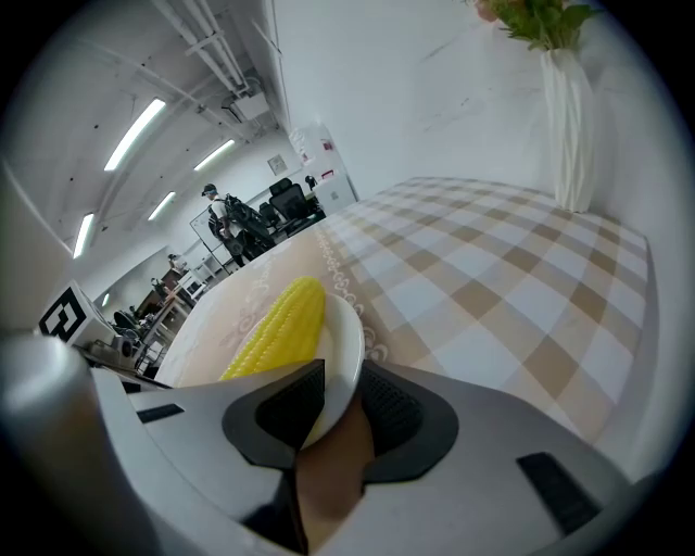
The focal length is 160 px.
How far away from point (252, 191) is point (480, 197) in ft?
15.186

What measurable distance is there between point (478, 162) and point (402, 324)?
0.414m

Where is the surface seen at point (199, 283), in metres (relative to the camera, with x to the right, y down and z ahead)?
(-2.926, 0.116, 2.684)

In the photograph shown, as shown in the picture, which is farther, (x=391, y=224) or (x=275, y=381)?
(x=391, y=224)

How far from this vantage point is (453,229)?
18.6cm

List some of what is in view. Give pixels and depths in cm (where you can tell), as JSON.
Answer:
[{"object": "corn", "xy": [277, 326], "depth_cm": 11.4}, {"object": "plate", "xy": [345, 351]}]

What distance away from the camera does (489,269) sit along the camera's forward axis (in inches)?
4.72

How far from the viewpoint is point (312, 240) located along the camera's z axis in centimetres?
38.7

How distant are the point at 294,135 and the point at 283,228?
2.944 feet

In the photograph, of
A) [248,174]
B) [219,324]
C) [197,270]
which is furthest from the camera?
[197,270]

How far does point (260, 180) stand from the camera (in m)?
3.461

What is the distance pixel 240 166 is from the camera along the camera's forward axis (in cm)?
314.3

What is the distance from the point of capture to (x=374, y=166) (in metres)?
0.753

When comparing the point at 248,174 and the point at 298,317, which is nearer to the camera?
the point at 298,317

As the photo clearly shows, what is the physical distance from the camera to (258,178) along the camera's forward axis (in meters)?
3.427

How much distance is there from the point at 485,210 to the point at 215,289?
71.8cm

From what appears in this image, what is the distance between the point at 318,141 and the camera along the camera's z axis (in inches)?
42.35

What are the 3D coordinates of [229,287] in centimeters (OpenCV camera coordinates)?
(-32.3, 2.5, 40.8)
